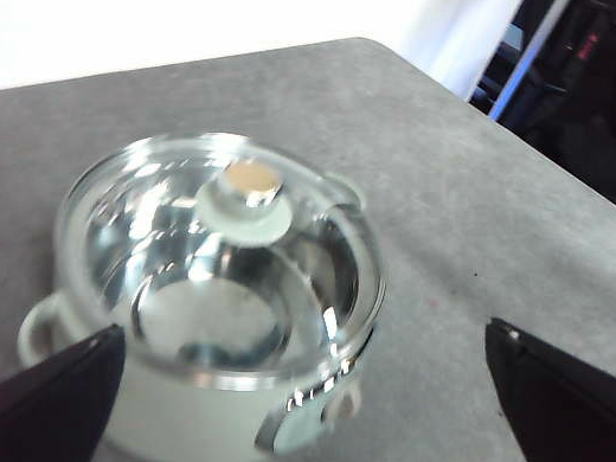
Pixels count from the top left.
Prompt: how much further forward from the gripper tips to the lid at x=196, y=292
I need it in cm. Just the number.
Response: 35.3

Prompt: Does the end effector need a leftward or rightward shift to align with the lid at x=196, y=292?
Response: left

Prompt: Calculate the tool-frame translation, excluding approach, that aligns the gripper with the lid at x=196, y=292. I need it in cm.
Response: left 10.7, down 16.7

